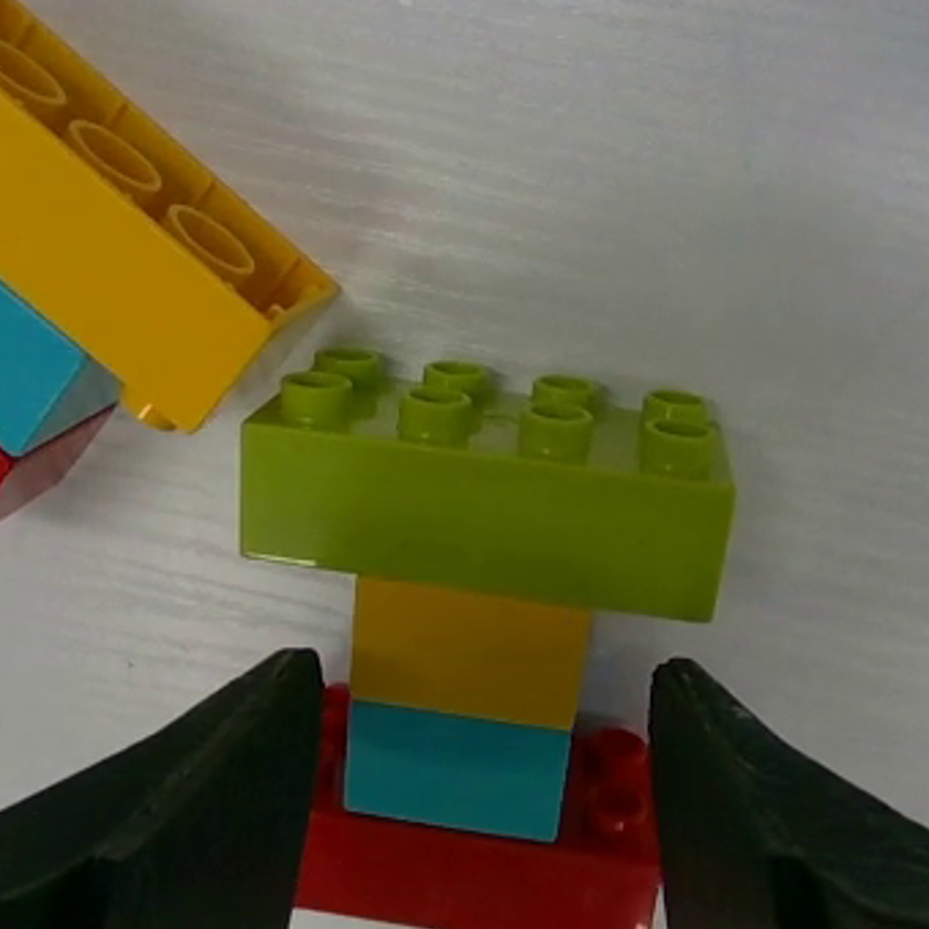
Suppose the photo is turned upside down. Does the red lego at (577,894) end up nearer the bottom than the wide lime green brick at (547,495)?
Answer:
No.
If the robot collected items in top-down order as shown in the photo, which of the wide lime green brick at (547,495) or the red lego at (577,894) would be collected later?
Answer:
The red lego.
